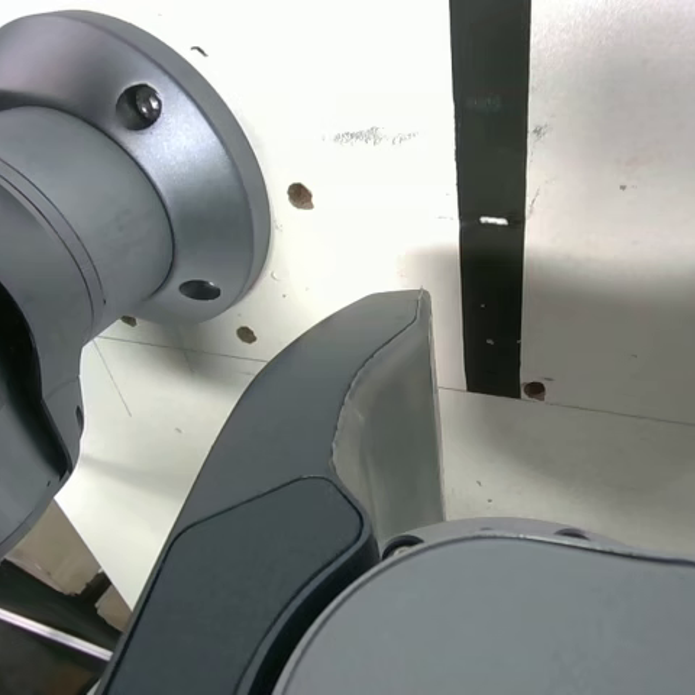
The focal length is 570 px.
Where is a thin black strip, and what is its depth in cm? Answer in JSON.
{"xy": [488, 28], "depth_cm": 13.8}
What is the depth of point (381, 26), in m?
0.14
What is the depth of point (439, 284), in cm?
18.6
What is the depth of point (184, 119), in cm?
16.5
